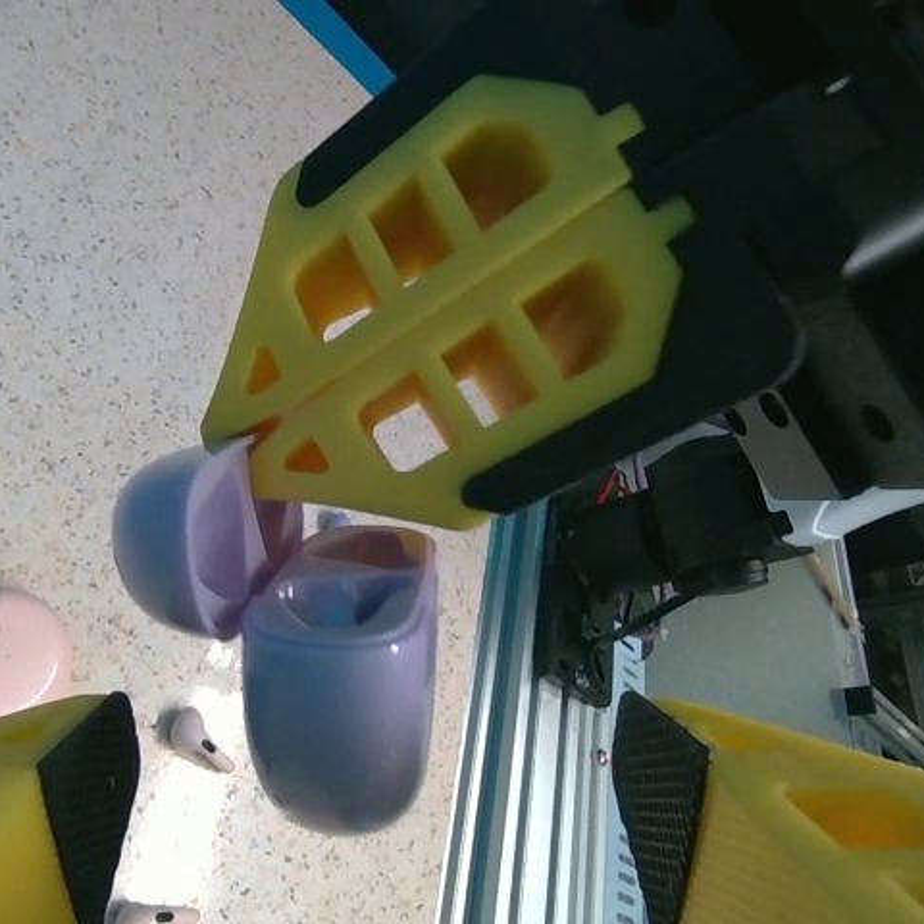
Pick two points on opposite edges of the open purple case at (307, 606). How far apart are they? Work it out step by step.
Real span ≈ 4.6 cm
Edges: (199, 449), (422, 774)
Apparent span = sqrt((422 - 199)^2 + (774 - 449)^2) = 394 px
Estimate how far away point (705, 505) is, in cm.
42.2
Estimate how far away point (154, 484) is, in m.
0.084
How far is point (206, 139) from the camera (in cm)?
42.4
